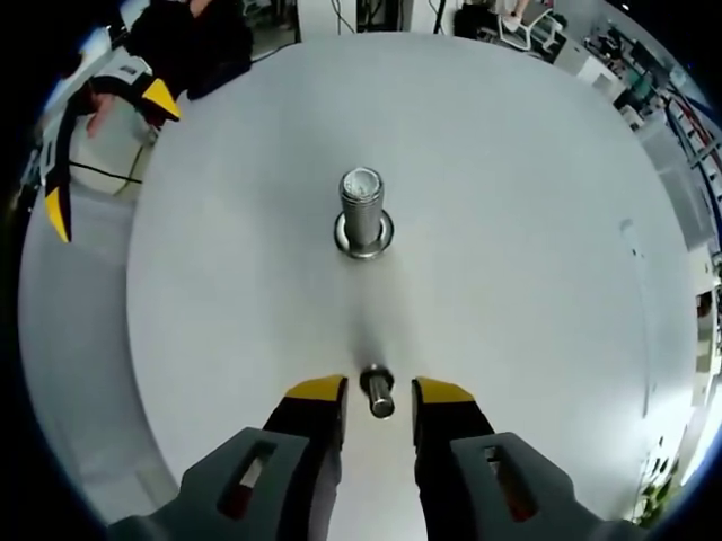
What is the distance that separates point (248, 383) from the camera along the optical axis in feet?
0.45

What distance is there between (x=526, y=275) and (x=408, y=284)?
9.6 centimetres

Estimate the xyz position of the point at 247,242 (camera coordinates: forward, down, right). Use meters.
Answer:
(0.159, -0.025, -0.089)

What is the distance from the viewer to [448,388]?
8.9 cm

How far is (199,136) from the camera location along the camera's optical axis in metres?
0.19

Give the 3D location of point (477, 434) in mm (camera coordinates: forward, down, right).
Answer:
(60, 52, 36)

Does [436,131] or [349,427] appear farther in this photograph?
[436,131]

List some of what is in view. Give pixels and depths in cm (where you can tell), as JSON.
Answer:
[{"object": "large upright bolt", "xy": [363, 212], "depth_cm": 10.3}, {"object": "washer", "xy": [363, 239], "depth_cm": 13.2}, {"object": "small upright bolt", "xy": [377, 383]}]

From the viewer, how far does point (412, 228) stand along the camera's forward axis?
163mm

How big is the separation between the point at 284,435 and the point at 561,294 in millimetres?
213

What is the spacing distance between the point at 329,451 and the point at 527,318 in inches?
6.25

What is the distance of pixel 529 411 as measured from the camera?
0.436 feet

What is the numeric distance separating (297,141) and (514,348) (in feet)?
0.80

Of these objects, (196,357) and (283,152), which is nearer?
(196,357)

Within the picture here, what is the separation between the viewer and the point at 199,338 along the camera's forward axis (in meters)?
0.14

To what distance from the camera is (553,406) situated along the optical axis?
0.13 meters

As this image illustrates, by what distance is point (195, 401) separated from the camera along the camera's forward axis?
0.429 ft

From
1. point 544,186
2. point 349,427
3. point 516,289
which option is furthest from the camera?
point 544,186
